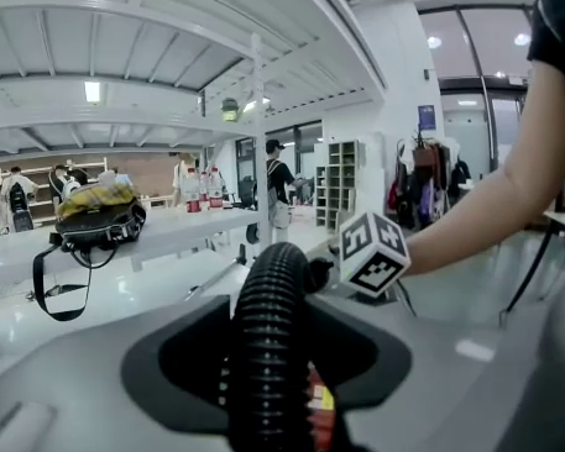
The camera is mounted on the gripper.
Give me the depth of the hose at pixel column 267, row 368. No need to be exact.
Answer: 8 cm
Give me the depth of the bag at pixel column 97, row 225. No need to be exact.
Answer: 37 cm
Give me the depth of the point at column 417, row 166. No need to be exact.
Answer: 246 cm
